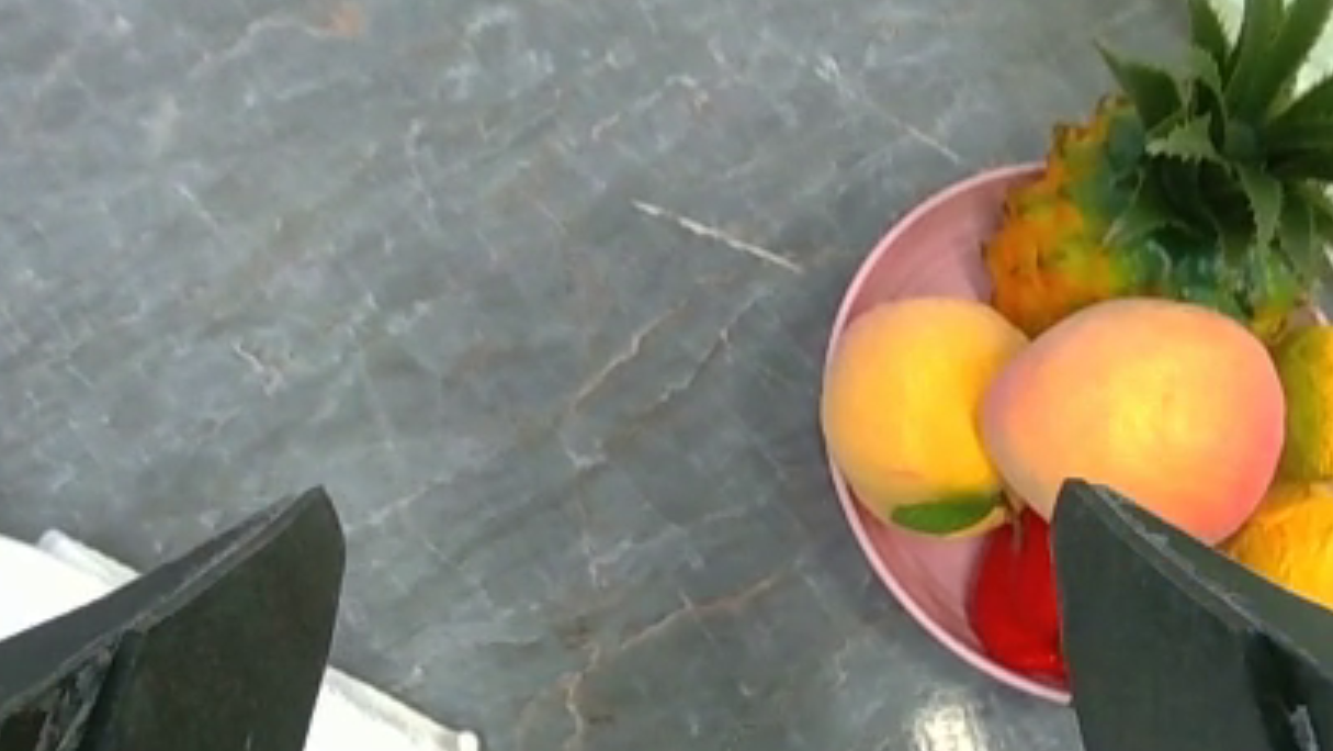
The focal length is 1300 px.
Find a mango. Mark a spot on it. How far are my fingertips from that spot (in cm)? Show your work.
Where the fingertips would meet: at (692, 518), depth ≈ 14.9 cm
Mango: at (1143, 400), depth ≈ 33.2 cm
Forward = object depth - fingertip depth = 33.2 - 14.9 = 18.3 cm
Right of the fingertips ≈ 11.4 cm
Down from the fingertips ≈ -0.7 cm
Straight-line distance = √(forward² + right² + down²) = √(18.3² + 11.4² + (-0.7)²) = 21.6 cm
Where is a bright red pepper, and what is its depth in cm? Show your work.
Position in the image: (1012, 614)
Edge pixels: (1003, 524), (1020, 674)
Size in the image = √((1020 - 1003)² + (674 - 524)²) = 151 px
Real size ≈ 5.0 cm
Depth = focal length × real size / size in the image = 1300 × 5.0 / 151 = 43.0 cm
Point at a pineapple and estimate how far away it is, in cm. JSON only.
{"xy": [1255, 186], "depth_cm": 32.7}
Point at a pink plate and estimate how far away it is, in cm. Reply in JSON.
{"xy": [926, 255], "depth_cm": 48.1}
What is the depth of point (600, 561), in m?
0.445
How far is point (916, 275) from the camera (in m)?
0.481
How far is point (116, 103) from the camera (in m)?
0.478
